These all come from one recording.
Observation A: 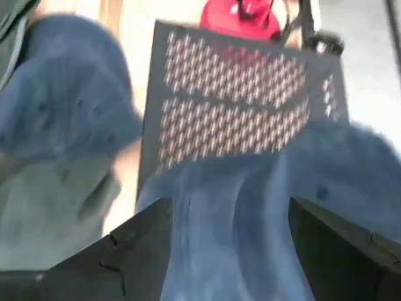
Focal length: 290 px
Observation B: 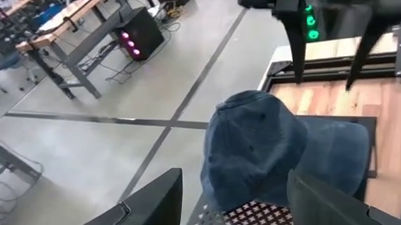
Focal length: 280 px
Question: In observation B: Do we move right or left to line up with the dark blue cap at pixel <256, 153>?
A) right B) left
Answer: A

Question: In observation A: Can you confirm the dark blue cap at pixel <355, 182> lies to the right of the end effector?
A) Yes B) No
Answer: A

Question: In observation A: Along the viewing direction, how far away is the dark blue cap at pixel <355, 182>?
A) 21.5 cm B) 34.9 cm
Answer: A

